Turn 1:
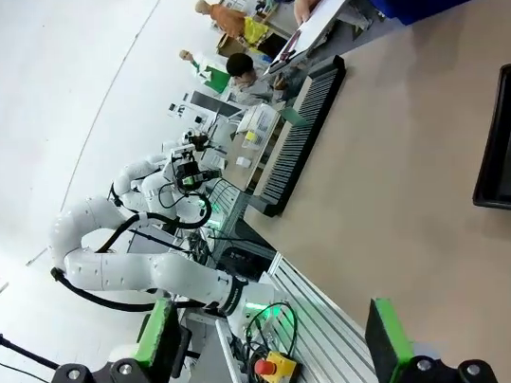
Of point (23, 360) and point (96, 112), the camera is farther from point (96, 112).
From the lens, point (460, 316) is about 30 cm away.
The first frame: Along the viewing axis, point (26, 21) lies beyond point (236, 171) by 173 cm.
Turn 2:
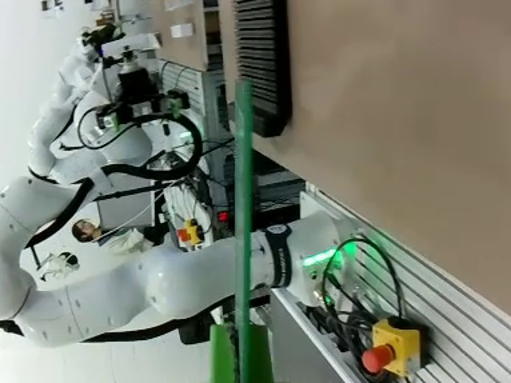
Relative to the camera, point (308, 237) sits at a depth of 94 cm.
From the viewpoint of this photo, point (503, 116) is 34 cm away.
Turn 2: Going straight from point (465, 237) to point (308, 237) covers 54 cm.
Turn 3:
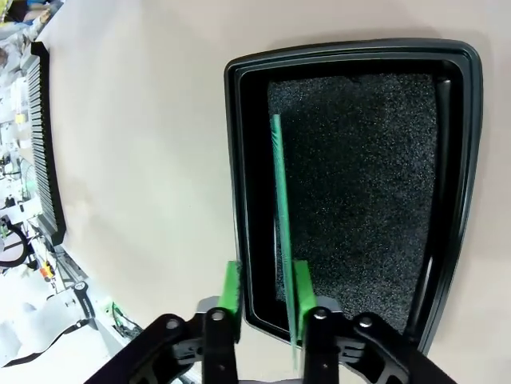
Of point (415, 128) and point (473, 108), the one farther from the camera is point (415, 128).
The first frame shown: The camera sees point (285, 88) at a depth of 284 cm.
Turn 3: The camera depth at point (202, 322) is 10 cm.
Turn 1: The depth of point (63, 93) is 448 cm.
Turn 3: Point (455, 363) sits 14 cm from the camera.
